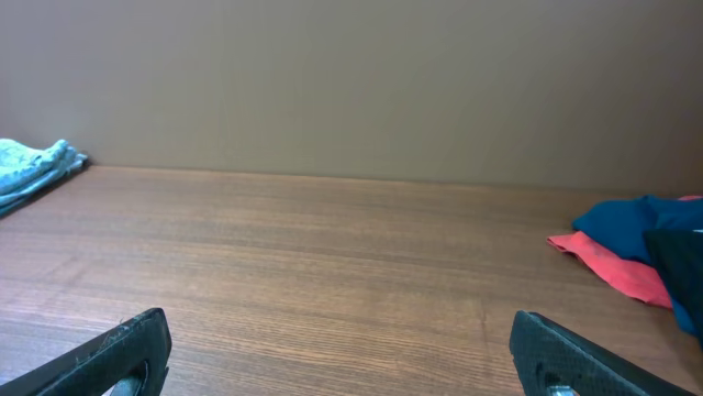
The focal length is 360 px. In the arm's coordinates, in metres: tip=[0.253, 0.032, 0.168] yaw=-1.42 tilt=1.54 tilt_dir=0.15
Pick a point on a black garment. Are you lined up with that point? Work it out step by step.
Black garment: pixel (674, 245)
Where the gripper would land, going straight down: below the image
Gap right in the image ≈ 0.332 m
Gap up in the image ≈ 0.233 m
Image right, in the arm's axes = (cos(yaw), sin(yaw)) = (cos(-1.42), sin(-1.42)) = (0.150, -0.989)
Image up, in the arm's axes = (-sin(yaw), cos(yaw)) = (0.989, 0.150)
Move = gap right × image right + gap up × image up = 0.332 × (0.150, -0.989) + 0.233 × (0.989, 0.150) = (0.280, -0.293) m
Target = tip + move = (0.253, 0.032) + (0.280, -0.293) = (0.533, -0.261) m
Distance to move = √(0.280² + (-0.293)²) = 0.405 m
Lined up (within 0.02 m)? 0.405 ≥ 0.02, so no
